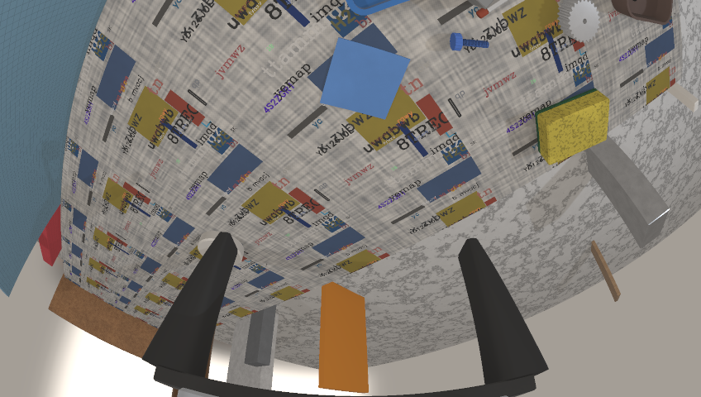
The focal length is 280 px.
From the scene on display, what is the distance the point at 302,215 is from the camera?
1.447ft

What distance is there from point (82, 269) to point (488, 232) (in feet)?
7.470

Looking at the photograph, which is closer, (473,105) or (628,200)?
(473,105)

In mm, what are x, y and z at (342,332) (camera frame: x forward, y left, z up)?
(2057, 61, -1050)

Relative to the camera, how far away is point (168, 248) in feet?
1.681

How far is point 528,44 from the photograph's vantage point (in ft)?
0.811

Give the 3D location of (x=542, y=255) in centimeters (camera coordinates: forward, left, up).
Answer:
(218.5, -177.9, -53.2)

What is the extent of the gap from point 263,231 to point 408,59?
0.353 meters

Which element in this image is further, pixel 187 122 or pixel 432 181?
pixel 432 181

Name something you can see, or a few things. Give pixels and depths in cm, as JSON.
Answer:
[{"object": "bolt", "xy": [466, 42], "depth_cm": 24.4}, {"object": "sponge", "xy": [572, 125], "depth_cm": 28.2}, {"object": "tile", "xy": [363, 78], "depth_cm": 28.7}, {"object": "gear", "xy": [579, 19], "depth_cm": 19.7}]

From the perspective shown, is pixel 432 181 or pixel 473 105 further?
pixel 432 181

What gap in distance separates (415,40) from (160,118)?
12.80 inches

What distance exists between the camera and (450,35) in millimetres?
249

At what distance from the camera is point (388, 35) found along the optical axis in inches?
10.00

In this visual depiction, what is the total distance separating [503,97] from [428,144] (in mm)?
116

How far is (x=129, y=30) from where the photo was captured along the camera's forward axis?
0.715 ft

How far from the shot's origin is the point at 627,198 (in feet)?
3.247

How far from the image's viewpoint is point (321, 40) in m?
0.257
